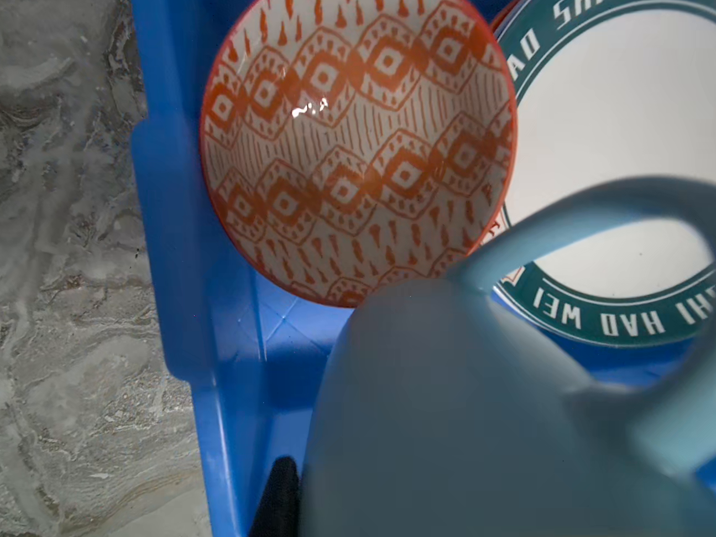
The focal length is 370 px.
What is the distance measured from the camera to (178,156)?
0.12 meters

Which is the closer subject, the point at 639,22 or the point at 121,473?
the point at 639,22

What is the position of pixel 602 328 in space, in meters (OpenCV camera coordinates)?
(0.126, 0.029, 0.212)

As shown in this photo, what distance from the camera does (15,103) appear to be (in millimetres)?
195

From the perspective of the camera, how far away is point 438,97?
0.486ft

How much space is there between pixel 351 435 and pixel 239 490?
10.3 centimetres

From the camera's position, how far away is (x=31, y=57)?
0.19m

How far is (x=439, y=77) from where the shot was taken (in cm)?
14.6

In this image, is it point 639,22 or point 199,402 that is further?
point 639,22

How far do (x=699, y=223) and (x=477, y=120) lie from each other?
0.334 ft

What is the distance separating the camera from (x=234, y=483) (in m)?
0.14

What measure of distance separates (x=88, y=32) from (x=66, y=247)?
118 mm

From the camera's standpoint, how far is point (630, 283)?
216mm

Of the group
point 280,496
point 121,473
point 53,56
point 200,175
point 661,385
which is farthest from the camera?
point 121,473

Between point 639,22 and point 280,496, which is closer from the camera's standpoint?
point 280,496

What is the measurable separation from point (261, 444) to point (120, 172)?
0.17 metres

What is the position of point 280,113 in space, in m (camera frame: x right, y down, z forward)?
(-0.031, -0.057, 0.144)

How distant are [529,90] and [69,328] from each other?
0.956 feet

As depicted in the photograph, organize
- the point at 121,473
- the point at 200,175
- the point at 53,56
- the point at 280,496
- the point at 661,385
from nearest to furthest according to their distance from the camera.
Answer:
the point at 661,385 < the point at 280,496 < the point at 200,175 < the point at 53,56 < the point at 121,473

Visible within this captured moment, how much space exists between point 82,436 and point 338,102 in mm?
249

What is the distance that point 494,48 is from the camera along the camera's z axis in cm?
13.8

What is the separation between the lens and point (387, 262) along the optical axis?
0.508ft

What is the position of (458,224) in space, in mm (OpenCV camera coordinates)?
(39, -16, 155)
